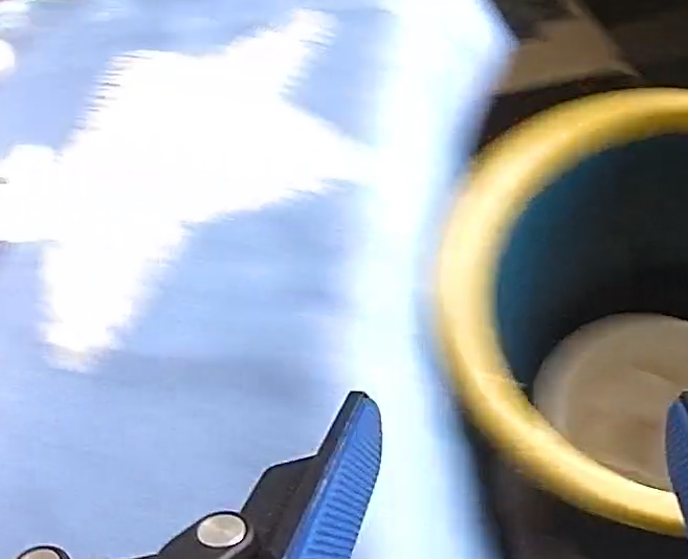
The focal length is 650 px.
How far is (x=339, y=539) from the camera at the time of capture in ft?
0.30

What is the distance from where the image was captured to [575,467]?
0.20 m

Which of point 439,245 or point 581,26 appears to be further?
point 581,26

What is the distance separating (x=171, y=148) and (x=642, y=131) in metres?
0.24

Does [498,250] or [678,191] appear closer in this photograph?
[498,250]

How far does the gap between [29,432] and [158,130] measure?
6.60 inches

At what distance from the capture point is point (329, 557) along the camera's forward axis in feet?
0.28

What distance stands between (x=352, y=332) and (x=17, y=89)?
1.199ft

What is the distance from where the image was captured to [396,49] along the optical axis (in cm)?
31.4

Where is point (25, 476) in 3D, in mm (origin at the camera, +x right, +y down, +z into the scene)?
(-125, 73, 214)

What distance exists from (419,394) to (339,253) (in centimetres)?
6.3

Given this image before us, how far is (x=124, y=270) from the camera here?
0.26 m

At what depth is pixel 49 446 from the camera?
21.9 centimetres

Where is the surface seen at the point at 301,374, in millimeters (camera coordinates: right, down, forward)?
(-15, 30, 207)

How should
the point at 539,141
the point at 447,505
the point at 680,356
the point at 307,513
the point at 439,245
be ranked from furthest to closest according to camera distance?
the point at 680,356, the point at 539,141, the point at 439,245, the point at 447,505, the point at 307,513

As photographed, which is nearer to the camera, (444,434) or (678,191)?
(444,434)

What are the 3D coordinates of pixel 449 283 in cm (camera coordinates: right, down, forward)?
(4.3, 0.1, 25.9)

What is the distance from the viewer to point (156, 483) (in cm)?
19.8

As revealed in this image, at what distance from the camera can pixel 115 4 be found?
0.45m

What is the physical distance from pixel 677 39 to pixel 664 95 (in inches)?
32.51

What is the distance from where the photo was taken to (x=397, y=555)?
6.46 inches

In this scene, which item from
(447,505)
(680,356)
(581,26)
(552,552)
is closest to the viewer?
(447,505)

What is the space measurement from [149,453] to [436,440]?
0.317 ft
